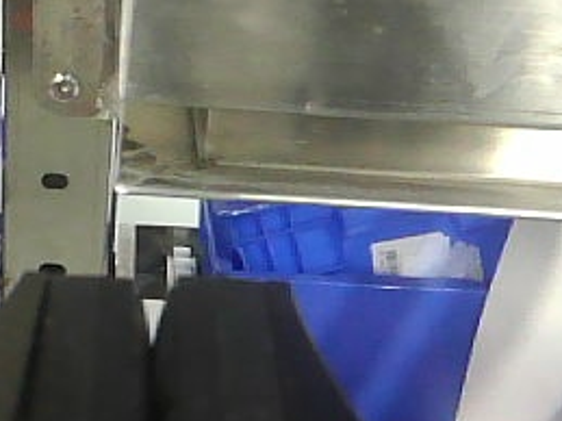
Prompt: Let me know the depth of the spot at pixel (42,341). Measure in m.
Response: 0.098m

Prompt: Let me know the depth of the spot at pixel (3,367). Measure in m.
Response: 0.092m

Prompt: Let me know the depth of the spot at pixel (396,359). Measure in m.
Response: 1.018m

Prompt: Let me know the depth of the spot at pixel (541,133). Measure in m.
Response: 0.335m

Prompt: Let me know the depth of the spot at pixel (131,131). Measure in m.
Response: 0.431m

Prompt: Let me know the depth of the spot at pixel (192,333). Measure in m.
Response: 0.102m

